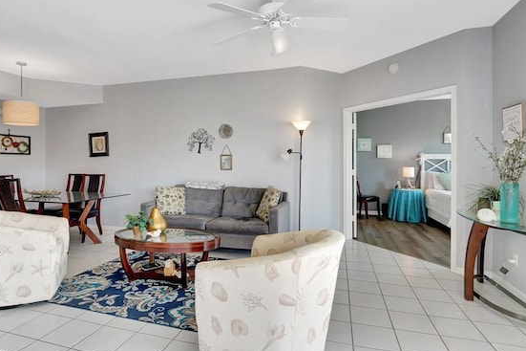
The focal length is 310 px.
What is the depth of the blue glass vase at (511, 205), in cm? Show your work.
Opposite edges: (510, 181), (510, 224)
Actual size ≈ 35.3 cm
Apparent size = 224 - 181 = 43 px
Distance = focal length · actual size / apparent size = 310 · 35.3 / 43 = 254.5 cm
